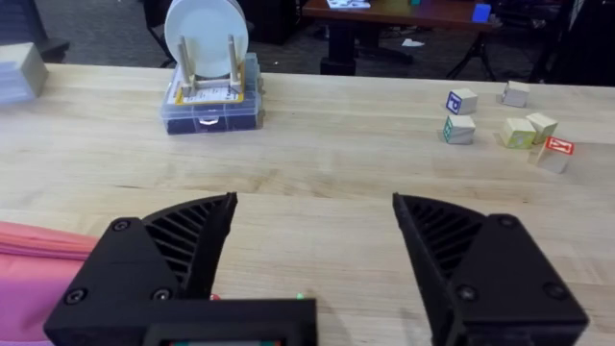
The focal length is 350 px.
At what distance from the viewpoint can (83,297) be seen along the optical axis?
0.108m

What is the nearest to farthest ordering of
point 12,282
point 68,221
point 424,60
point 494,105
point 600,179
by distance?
point 12,282
point 68,221
point 600,179
point 494,105
point 424,60

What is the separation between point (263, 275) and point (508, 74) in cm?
291.5

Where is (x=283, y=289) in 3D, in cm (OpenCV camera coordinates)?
(-2.5, 10.9, 31.4)

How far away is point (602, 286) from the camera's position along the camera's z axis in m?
0.320

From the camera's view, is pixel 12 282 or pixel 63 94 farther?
pixel 63 94

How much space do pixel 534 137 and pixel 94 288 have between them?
528mm

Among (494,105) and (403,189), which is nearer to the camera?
(403,189)

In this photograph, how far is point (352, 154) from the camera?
0.465m

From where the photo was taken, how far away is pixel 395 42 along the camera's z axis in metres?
3.067

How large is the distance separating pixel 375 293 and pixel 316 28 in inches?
134.26

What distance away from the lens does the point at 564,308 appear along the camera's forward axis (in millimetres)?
99

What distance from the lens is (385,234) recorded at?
0.362 m

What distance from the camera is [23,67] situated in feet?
1.792

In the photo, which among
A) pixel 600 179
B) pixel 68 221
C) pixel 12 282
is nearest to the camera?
pixel 12 282

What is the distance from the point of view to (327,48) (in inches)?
118.78

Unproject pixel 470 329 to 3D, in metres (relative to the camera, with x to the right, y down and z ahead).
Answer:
(0.044, 0.045, 0.099)

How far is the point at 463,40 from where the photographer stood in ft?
10.569

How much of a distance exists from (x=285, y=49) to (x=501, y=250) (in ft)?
10.020

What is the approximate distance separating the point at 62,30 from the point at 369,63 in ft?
8.843

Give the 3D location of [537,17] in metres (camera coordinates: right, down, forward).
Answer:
(1.868, -1.246, 2.903)

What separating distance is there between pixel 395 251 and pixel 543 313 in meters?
0.253

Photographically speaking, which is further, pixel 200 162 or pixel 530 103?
pixel 530 103
